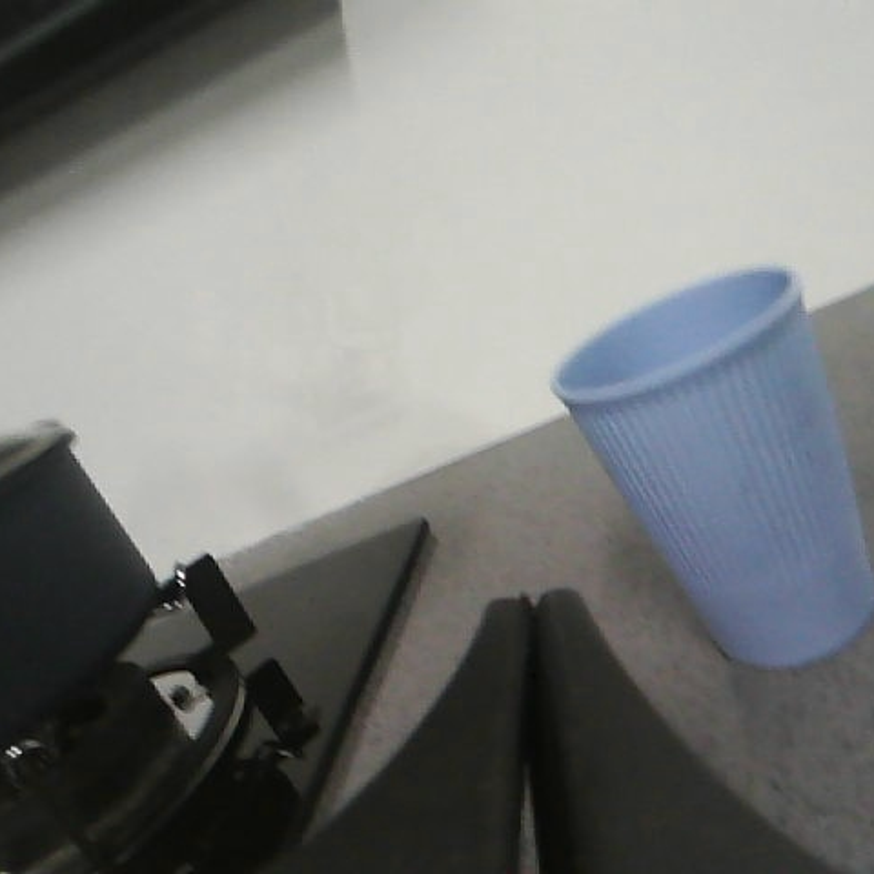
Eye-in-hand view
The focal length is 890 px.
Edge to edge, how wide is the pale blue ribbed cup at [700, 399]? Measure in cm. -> Probably around 6.5 cm.
